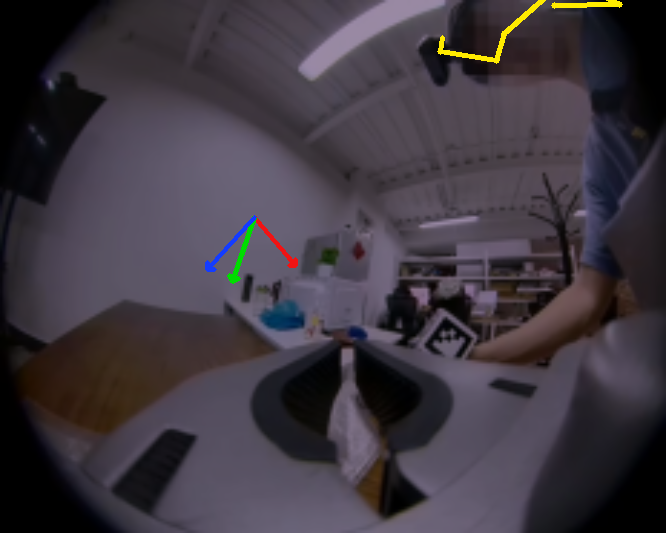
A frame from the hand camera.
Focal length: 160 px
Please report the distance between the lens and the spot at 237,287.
111 centimetres

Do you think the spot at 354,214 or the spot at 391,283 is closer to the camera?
the spot at 354,214

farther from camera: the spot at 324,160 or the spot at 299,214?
the spot at 324,160

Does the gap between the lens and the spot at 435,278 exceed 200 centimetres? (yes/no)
yes

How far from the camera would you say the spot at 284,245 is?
146 centimetres

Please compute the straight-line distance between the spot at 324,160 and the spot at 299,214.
91 centimetres

